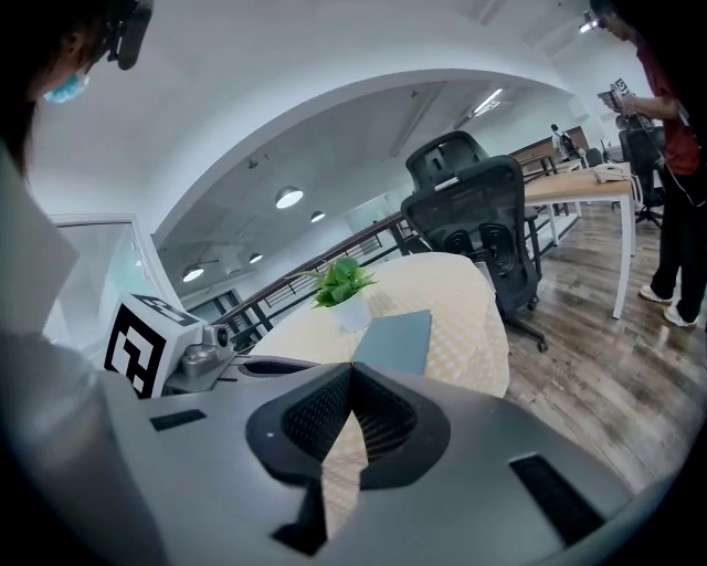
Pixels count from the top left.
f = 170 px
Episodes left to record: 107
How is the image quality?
Fisheye view, dark corners, slightly soft
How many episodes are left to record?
There are 107 episodes left to record.
Could you estimate how far the spot at x=405, y=187 is from the camera?
Approximately 548.6 centimeters
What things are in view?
There are tables, office chairs, a potted plant, a flat grey-blue item, a black-and-white marker cube, hanging lamps, a railing and people.
Hey, which is nearer the camera, the spot at x=344, y=302 or the notebook at x=398, y=337?
The notebook at x=398, y=337
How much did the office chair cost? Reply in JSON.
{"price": null, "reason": "can't tell from the photo"}
farther from camera: the spot at x=417, y=229 or the spot at x=417, y=412?
The spot at x=417, y=229
